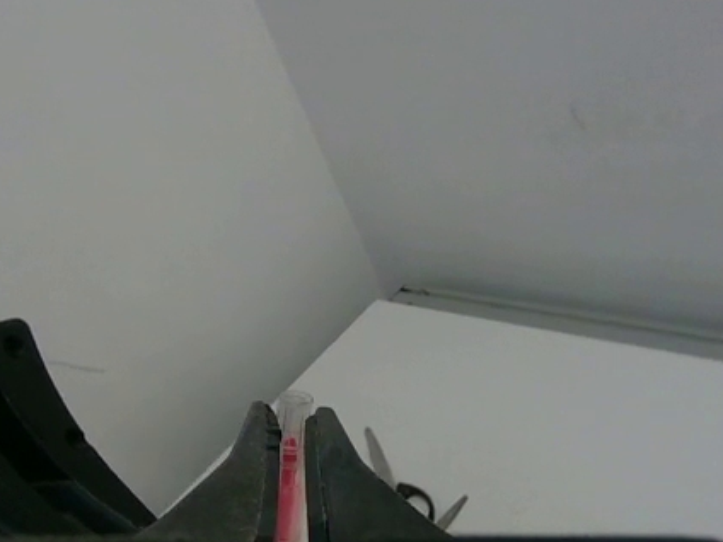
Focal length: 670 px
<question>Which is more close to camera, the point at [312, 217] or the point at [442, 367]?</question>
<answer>the point at [442, 367]</answer>
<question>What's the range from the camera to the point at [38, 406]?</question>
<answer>178 mm</answer>
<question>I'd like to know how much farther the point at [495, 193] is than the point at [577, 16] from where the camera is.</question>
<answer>174 mm</answer>
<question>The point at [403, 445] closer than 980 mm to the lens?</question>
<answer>yes</answer>
